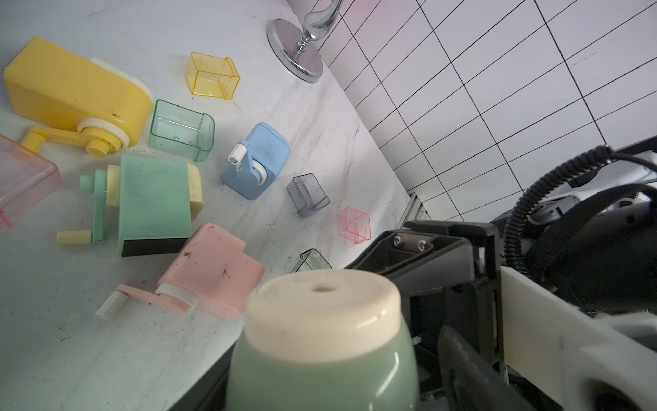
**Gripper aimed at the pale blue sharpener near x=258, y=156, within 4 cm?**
no

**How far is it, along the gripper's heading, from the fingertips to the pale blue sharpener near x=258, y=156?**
Counting only the direction the gripper points, the pale blue sharpener near x=258, y=156 is ahead of the jaw tips by 20.8 cm.

